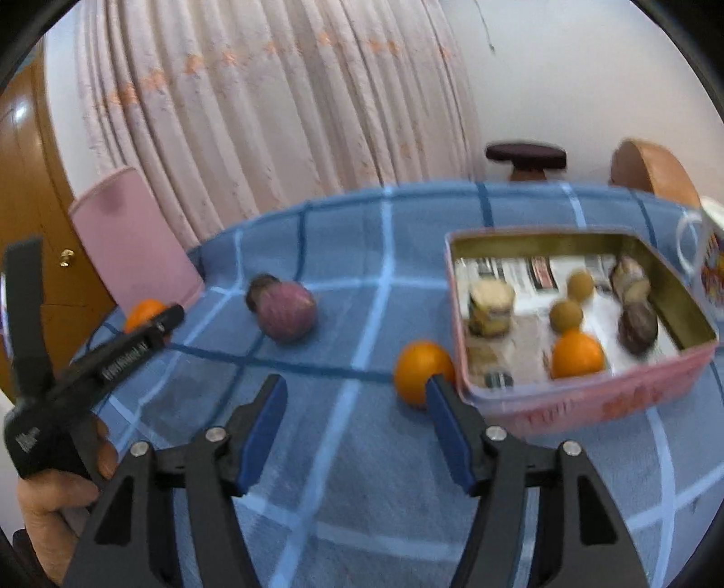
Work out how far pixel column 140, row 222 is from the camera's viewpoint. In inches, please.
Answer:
About 10.4 inches
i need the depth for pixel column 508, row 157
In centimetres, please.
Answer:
About 141.2 centimetres
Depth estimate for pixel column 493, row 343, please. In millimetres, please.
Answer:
About 171 millimetres
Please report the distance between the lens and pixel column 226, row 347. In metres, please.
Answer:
About 0.248 metres
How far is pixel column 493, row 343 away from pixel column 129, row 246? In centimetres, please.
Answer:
About 40.3 centimetres
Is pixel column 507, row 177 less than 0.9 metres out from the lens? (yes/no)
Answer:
No
